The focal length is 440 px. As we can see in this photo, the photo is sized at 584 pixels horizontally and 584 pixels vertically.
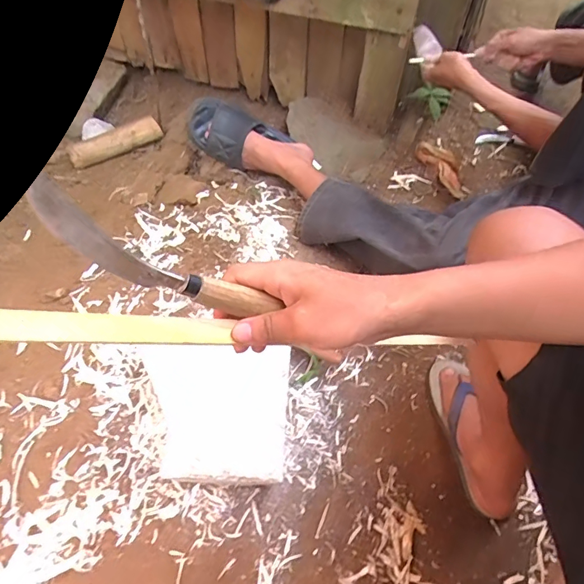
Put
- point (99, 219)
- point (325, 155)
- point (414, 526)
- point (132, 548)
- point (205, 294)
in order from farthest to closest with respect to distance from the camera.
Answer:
point (325, 155), point (99, 219), point (414, 526), point (132, 548), point (205, 294)

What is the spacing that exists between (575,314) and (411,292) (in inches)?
5.06

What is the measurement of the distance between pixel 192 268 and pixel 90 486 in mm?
391

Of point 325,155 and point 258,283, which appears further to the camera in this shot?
point 325,155

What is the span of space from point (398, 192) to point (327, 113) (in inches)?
10.81

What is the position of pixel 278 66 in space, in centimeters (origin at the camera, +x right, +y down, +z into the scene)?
(-3.6, -61.8, 120.0)

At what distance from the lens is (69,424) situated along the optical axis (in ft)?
2.217

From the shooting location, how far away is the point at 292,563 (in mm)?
578

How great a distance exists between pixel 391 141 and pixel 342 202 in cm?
46.2

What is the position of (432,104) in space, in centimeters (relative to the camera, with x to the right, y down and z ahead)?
(35.0, -46.8, 109.2)

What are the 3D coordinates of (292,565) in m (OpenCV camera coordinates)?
(0.001, 0.361, 0.576)

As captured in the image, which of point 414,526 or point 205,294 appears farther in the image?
point 414,526

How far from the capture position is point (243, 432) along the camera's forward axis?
56.4 cm

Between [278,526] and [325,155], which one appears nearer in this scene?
[278,526]

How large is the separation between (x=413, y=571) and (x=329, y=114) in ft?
3.284

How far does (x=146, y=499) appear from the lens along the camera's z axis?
59.2 cm

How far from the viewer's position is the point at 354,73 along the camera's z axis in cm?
108.3

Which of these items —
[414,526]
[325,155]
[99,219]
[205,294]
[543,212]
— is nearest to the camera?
[205,294]

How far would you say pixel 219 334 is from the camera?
1.035 ft

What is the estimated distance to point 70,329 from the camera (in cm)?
25.8

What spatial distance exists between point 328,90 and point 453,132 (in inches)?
14.18

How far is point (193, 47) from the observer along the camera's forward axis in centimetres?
122.6

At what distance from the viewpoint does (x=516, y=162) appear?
122.5 centimetres
